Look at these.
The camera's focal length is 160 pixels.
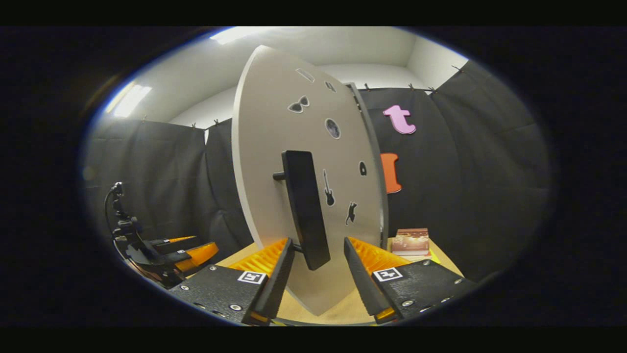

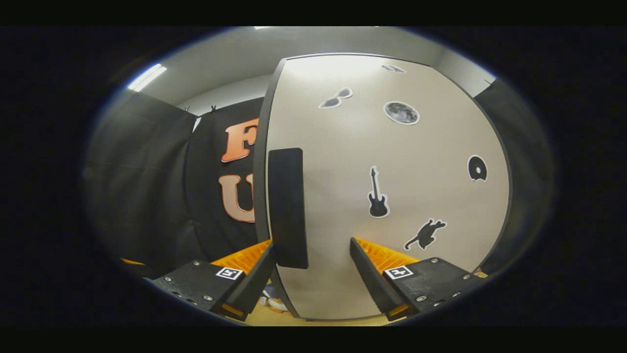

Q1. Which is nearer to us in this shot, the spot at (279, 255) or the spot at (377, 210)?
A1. spot at (279, 255)

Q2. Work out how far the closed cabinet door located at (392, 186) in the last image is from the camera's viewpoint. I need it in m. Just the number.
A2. 0.148

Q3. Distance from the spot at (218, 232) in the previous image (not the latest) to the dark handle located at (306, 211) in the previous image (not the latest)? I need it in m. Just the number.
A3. 1.007

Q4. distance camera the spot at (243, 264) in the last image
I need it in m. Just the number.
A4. 0.091

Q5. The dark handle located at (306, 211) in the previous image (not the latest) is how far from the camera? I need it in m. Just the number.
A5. 0.133

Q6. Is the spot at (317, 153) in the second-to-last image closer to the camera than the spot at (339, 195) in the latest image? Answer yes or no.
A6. No

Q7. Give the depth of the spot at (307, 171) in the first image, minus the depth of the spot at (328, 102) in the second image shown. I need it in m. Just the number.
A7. -0.035

